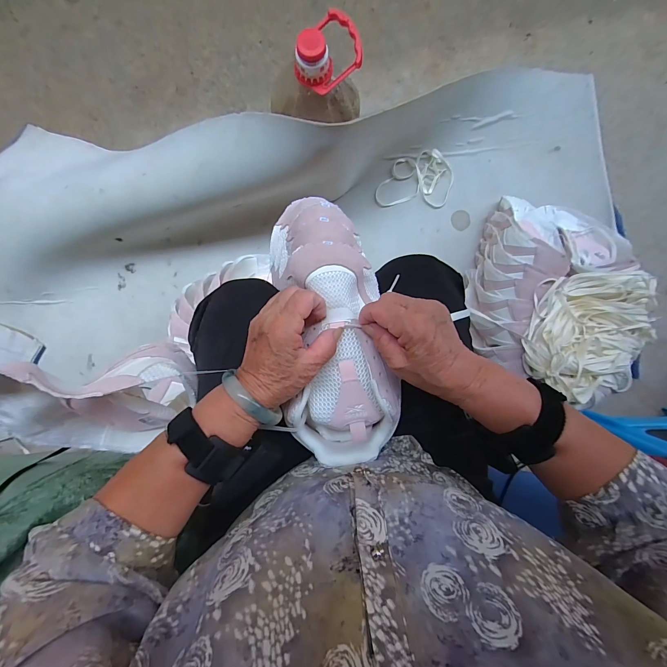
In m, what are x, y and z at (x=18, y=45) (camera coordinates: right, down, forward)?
(-0.811, -0.742, 0.828)

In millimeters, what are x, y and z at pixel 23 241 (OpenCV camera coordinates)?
(-699, -207, 726)

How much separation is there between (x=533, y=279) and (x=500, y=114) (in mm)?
453

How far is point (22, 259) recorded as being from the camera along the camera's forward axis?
0.743 meters

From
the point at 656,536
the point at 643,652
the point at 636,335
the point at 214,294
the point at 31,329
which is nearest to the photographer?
the point at 643,652

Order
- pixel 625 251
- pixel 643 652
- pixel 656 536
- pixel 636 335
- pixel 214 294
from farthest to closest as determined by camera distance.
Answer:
pixel 625 251 → pixel 636 335 → pixel 214 294 → pixel 656 536 → pixel 643 652

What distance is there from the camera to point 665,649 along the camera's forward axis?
0.163 metres

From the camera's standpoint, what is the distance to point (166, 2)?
32.42 inches

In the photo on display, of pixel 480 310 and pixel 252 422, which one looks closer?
pixel 252 422

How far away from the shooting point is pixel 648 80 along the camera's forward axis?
815 mm

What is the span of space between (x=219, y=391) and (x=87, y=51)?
42.08 inches

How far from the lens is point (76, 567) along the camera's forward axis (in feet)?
0.702

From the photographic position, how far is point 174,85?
81.8 centimetres

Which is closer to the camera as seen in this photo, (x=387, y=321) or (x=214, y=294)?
(x=387, y=321)

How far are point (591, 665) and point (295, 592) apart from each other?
6.01 inches

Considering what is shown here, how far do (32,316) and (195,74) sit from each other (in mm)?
728

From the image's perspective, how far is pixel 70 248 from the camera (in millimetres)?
735

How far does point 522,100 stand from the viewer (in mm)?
787

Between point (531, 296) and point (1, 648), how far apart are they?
775 mm

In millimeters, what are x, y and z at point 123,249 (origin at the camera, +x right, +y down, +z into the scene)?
(-508, -204, 779)

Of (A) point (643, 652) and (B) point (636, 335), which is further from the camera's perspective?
(B) point (636, 335)

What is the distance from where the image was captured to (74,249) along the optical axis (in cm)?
74.3

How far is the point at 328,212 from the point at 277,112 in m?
0.327
